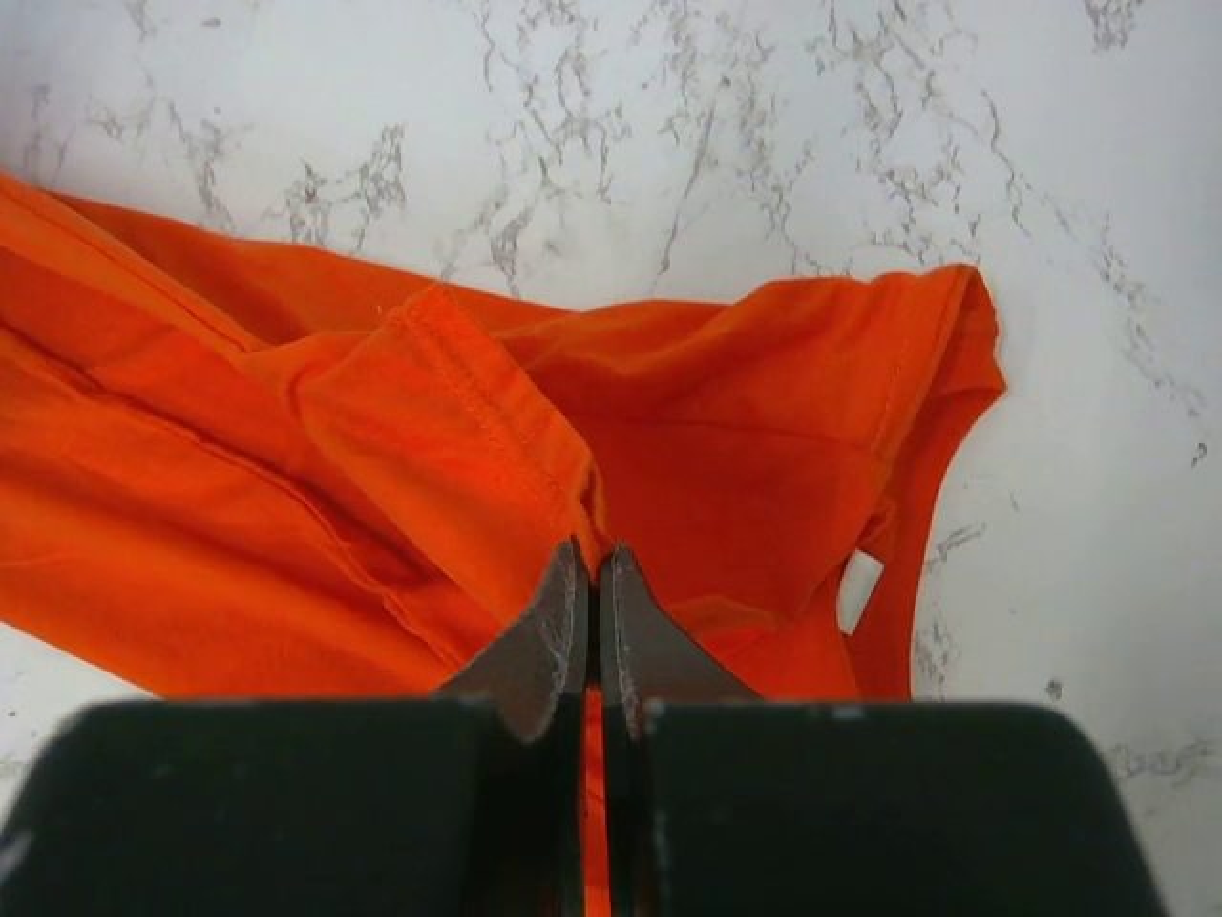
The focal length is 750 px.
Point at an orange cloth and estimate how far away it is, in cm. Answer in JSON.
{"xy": [294, 469], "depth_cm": 31.9}
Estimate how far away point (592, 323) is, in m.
0.301
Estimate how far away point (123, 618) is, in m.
0.314
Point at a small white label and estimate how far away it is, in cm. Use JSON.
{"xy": [863, 568], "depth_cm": 25.9}
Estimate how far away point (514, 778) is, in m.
0.045
